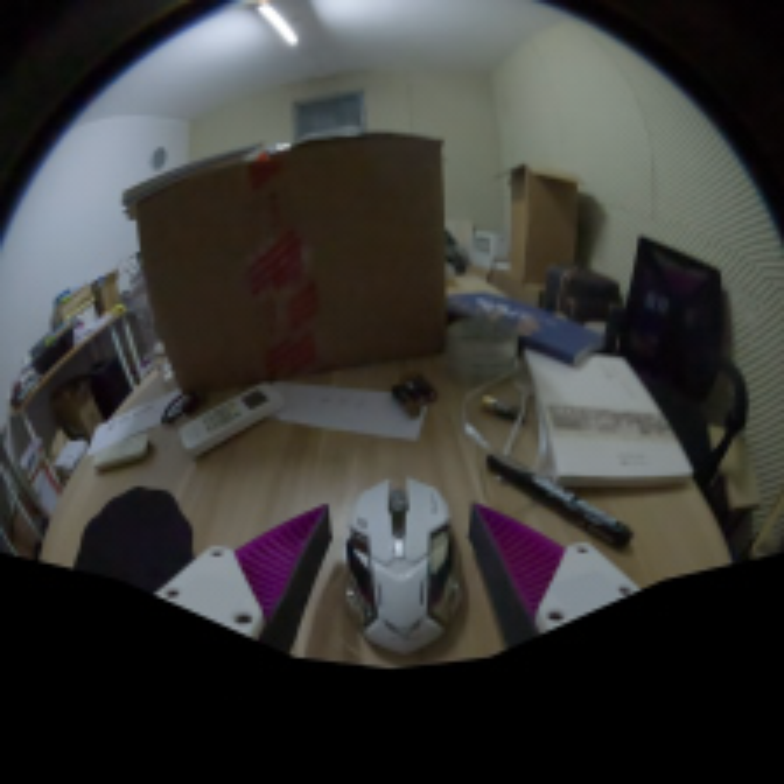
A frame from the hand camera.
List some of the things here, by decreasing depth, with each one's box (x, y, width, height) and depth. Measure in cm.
1. cardboard box: [508, 164, 70, 120]; 147.4 cm
2. blue book: [448, 294, 158, 74]; 43.1 cm
3. small black object: [161, 392, 42, 32]; 35.7 cm
4. small black object: [392, 374, 46, 42]; 34.6 cm
5. white paper sheet: [276, 382, 151, 59]; 34.3 cm
6. cardboard box: [126, 133, 318, 259]; 33.4 cm
7. white remote control: [178, 385, 106, 70]; 30.3 cm
8. white book: [525, 350, 168, 136]; 26.1 cm
9. small black object: [486, 455, 148, 91]; 16.7 cm
10. white computer mouse: [346, 480, 116, 174]; 13.8 cm

